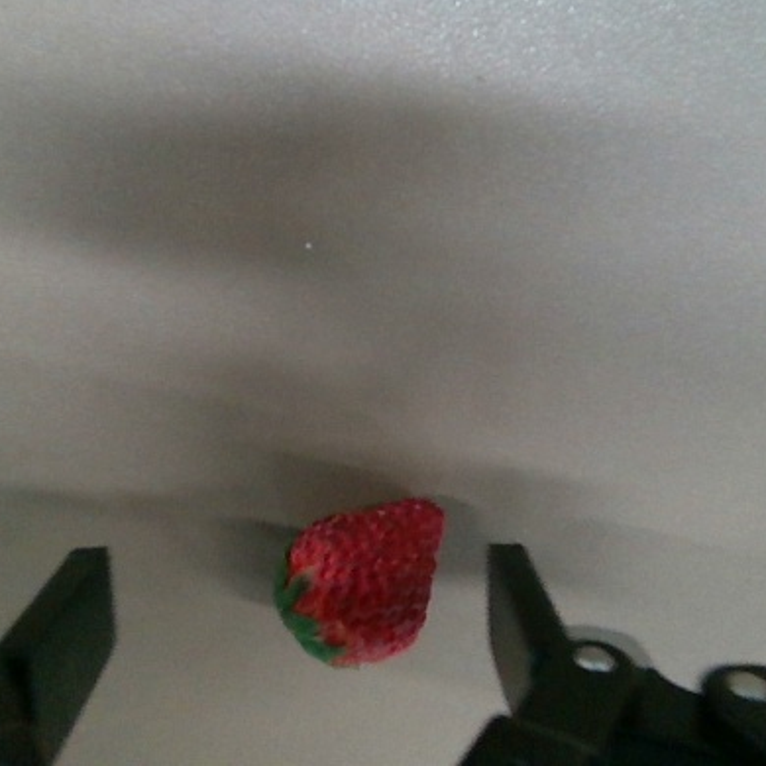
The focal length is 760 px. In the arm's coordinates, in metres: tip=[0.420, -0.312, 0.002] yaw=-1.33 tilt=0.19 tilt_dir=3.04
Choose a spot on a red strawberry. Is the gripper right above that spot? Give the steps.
Red strawberry: pixel (356, 574)
Spot straight below the gripper: (300, 574)
Gap right in the picture ≈ 0.013 m
Gap up in the picture ≈ 0.006 m
Picture right, in the arm's axes = (cos(yaw), sin(yaw)) = (cos(-1.33), sin(-1.33)) = (0.238, -0.971)
Picture up, in the arm's axes = (-sin(yaw), cos(yaw)) = (0.971, 0.238)
Move = gap right * picture right + gap up * picture up = 0.013 * (0.238, -0.971) + 0.006 * (0.971, 0.238) = (0.009, -0.011) m
Goal = tip + move = (0.420, -0.312) + (0.009, -0.011) = (0.429, -0.323) m
Length of the move = sqrt(0.009^2 + (-0.011)^2) = 0.014 m
Lined up (within 0.02 m)? 0.014 < 0.02, so yes
